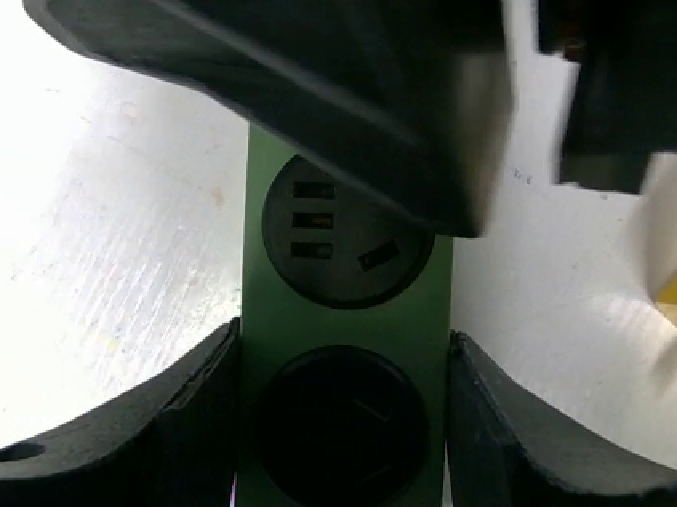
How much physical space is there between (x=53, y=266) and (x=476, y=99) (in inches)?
5.38

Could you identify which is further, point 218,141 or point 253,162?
point 218,141

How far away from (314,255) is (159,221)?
5.6 centimetres

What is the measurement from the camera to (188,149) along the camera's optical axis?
16.6 centimetres

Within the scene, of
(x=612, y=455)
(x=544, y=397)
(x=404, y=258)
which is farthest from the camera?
(x=544, y=397)

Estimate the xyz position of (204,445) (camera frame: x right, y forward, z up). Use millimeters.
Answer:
(-22, 102, -31)

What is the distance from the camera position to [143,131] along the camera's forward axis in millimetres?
167

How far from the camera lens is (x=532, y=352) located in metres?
0.16

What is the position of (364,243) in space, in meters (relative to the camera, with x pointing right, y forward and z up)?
(0.005, 0.129, 0.002)

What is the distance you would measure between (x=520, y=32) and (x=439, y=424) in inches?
3.99

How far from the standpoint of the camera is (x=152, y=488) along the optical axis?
7.9cm

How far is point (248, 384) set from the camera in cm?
13.3

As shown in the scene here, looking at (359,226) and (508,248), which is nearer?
(359,226)

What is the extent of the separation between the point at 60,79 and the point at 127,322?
0.218 ft

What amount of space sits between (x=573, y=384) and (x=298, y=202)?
87 millimetres

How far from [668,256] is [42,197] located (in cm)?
16.4

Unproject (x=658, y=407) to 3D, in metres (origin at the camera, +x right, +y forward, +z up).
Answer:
(0.084, 0.157, -0.040)

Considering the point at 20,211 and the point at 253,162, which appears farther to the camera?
the point at 20,211

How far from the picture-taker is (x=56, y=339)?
16.7 cm

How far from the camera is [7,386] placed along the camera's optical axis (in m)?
0.17

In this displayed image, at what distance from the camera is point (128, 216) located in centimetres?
16.7

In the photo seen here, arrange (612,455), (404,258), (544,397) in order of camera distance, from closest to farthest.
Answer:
(612,455)
(404,258)
(544,397)

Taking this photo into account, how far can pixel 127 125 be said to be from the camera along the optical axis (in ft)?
0.55
